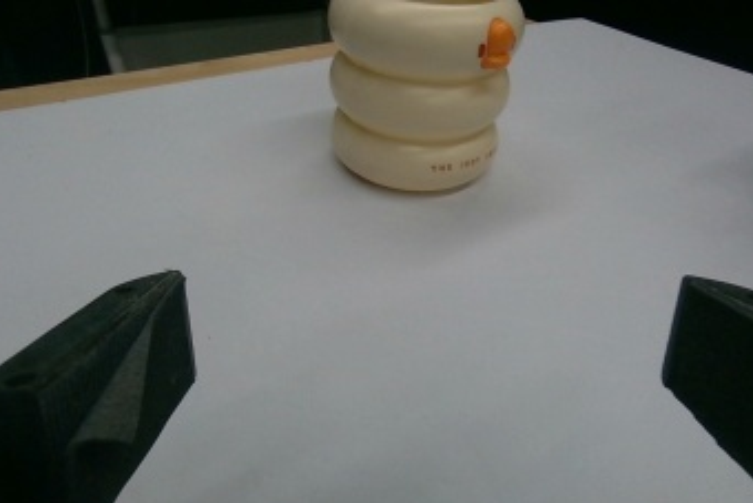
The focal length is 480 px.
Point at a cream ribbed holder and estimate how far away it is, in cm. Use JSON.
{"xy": [419, 78], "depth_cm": 23.5}
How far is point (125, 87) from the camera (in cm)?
42.2
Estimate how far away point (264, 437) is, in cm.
16.3
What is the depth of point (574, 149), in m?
0.34
